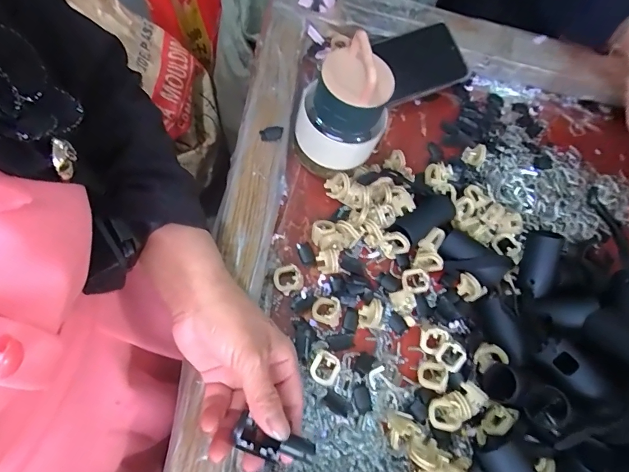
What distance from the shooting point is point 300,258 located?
0.37m

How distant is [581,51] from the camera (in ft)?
1.58

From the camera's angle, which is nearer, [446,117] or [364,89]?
[364,89]

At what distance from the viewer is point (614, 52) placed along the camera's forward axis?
45.3 cm

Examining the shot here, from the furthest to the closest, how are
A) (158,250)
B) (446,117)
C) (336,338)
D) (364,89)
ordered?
(446,117), (336,338), (364,89), (158,250)

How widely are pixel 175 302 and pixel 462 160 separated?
33.4 cm

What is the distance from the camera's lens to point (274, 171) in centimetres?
37.5

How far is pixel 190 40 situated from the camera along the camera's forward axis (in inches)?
36.37

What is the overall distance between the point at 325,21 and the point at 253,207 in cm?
25.9

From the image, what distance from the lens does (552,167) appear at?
17.31 inches

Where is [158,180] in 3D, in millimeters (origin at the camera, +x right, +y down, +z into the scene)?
(-104, -37, 265)

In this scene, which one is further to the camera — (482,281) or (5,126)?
(482,281)

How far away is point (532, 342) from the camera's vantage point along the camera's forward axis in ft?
1.09

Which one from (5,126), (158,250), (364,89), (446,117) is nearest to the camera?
(5,126)

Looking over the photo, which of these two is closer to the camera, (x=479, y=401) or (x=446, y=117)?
(x=479, y=401)

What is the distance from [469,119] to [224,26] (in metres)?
0.51

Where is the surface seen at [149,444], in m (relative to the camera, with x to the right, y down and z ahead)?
(-0.135, 0.171, 0.324)

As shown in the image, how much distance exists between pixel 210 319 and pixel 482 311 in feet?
0.81

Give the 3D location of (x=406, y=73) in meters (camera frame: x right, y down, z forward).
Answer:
(0.109, -0.193, 0.470)

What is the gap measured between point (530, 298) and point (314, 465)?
0.24 m

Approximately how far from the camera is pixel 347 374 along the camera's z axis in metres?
0.33

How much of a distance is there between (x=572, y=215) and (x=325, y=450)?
13.74 inches

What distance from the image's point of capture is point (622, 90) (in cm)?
47.3
